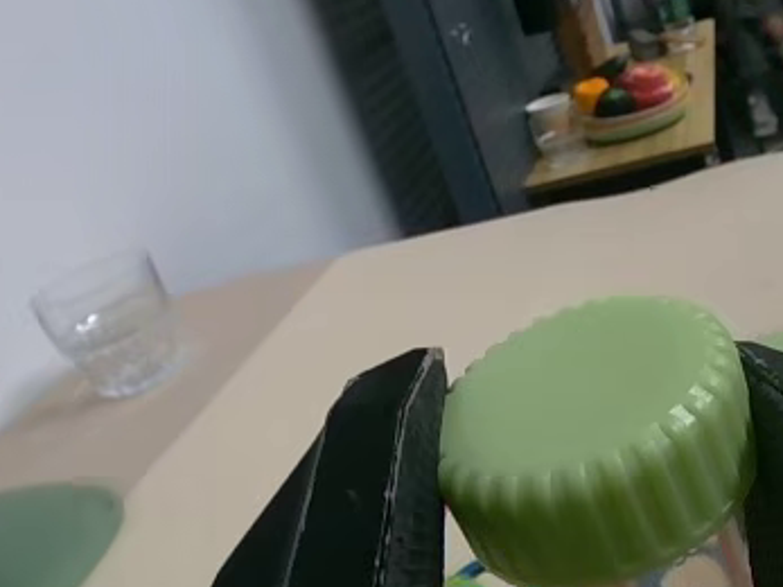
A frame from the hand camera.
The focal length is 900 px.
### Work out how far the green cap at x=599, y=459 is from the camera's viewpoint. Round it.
8 centimeters

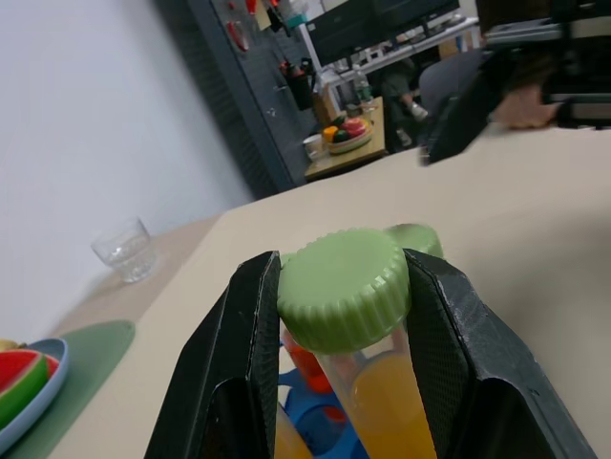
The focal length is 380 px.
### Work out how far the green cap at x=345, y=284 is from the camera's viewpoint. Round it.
8 centimeters

